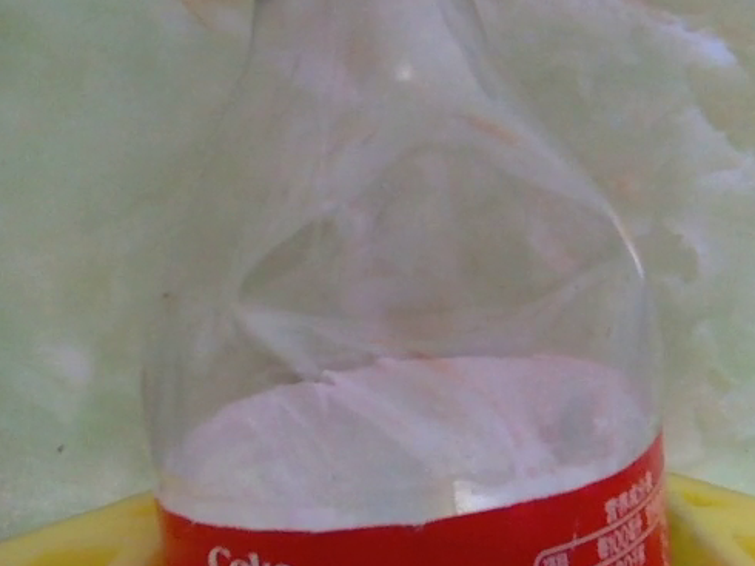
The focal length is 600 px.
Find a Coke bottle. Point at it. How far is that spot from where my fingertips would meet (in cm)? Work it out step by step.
Where the fingertips would meet: pixel (428, 501), depth: about 9.3 cm
Coke bottle: pixel (413, 281), depth: about 10.3 cm
Forward = object depth - fingertip depth = 10.3 - 9.3 = 1.0 cm
Right of the fingertips: about -0.2 cm
Down from the fingertips: about -3.4 cm
Distance = sqrt(forward^2 + right^2 + down^2) = sqrt(1.0^2 + (-0.2)^2 + (-3.4)^2) = 3.5 cm
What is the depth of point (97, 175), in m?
0.106
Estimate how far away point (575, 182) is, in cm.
11.1
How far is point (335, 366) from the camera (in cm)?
6.6
